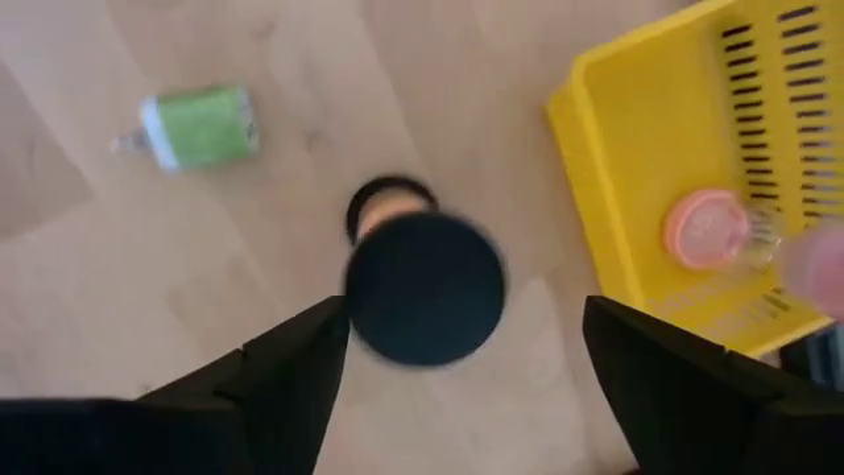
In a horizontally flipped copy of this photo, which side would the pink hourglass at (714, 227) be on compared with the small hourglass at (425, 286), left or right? Left.
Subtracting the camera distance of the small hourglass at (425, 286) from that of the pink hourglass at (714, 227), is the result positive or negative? Positive.
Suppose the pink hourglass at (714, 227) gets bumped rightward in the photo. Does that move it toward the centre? No.
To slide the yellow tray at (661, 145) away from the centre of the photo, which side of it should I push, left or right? Left.
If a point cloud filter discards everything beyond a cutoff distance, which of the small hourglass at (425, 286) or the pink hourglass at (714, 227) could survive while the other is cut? The small hourglass.
